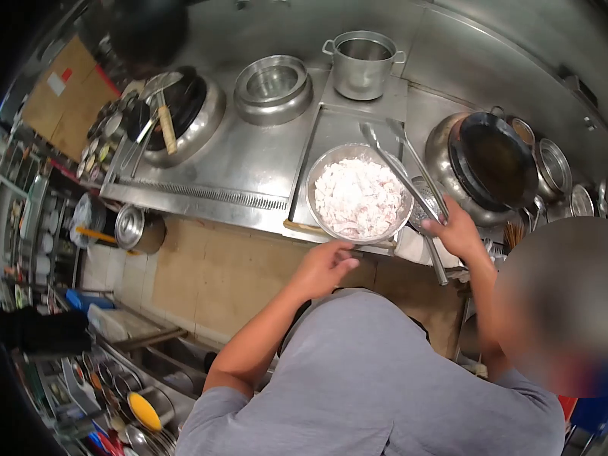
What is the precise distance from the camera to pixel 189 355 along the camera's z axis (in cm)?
123.3

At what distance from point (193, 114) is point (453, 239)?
1077 millimetres

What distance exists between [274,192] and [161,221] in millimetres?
1214

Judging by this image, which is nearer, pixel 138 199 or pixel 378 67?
pixel 378 67

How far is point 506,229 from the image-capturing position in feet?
2.524

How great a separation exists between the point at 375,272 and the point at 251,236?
0.880 metres

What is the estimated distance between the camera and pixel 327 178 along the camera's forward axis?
0.754 metres

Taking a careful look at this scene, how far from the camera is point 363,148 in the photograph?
2.455 feet

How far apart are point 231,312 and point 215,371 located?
4.084 feet

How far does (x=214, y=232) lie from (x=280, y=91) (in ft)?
3.447

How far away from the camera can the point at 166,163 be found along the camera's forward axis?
0.998 m

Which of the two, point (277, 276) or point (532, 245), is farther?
point (277, 276)

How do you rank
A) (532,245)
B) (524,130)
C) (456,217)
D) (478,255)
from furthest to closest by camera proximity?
(524,130)
(532,245)
(456,217)
(478,255)

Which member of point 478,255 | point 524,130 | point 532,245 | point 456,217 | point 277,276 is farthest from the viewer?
point 277,276

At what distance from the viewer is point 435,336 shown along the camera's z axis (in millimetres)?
1331

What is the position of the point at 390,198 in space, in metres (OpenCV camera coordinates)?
(0.274, -0.095, 0.706)

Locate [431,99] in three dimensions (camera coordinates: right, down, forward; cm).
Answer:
(64.4, -68.3, 95.9)

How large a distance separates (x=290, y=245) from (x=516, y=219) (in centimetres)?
133.7

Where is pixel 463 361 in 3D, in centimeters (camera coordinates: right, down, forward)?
(103.8, 93.1, 111.3)

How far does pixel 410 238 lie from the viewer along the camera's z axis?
2.442ft

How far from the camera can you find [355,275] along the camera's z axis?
1.486 metres

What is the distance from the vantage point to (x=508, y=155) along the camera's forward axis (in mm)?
647

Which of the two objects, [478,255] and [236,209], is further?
[236,209]
